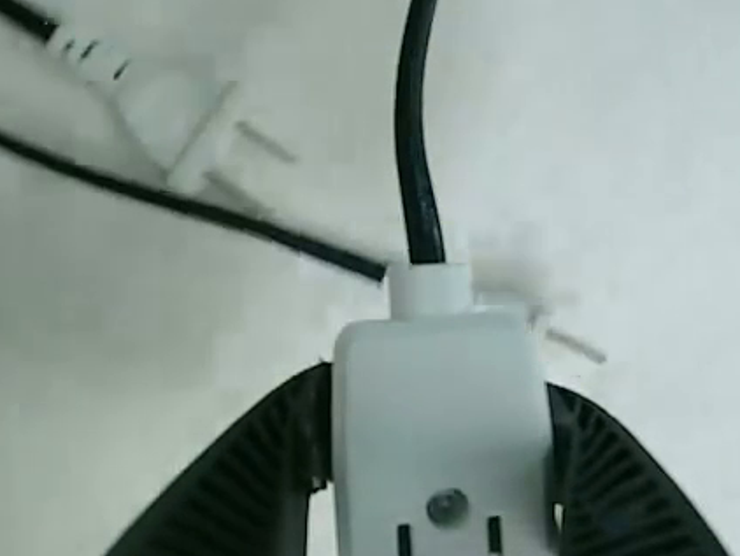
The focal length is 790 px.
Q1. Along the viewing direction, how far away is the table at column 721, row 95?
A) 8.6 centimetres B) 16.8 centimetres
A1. B)

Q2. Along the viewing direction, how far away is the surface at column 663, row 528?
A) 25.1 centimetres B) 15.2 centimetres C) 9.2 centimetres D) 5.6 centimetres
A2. C)

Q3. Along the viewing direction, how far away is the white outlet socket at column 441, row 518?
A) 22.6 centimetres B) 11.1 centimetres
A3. B)

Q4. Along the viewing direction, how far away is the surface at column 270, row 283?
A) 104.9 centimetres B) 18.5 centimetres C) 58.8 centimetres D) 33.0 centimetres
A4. B)

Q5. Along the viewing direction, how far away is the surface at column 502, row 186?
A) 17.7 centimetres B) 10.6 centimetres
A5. A)

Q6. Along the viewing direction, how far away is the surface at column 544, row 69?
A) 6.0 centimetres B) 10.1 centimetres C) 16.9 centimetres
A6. C)

